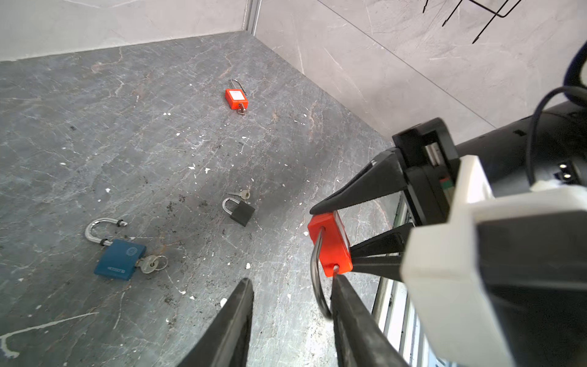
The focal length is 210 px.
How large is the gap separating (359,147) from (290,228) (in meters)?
0.338

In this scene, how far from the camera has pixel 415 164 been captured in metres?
0.130

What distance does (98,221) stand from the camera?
0.257 meters

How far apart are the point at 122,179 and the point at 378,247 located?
0.349 m

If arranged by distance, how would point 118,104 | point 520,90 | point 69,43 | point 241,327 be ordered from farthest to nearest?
point 520,90 > point 69,43 > point 118,104 > point 241,327

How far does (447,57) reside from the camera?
545mm

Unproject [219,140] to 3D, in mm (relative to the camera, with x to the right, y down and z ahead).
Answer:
(-146, -61, 410)

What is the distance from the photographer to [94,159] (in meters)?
0.301

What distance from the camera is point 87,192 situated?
0.275 metres

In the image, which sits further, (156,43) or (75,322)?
(156,43)

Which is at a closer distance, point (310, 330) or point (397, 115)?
point (310, 330)

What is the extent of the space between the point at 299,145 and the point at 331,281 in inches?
11.09

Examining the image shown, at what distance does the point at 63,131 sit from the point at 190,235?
24.5 cm

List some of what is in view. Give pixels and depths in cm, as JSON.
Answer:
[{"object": "red padlock", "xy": [333, 245], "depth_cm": 14.6}]

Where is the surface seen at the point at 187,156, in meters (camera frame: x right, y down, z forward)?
(-0.185, -0.028, 0.363)

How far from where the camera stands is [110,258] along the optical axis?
0.766 ft

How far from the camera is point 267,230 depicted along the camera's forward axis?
1.113 feet

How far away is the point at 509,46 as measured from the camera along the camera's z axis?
1.563 feet
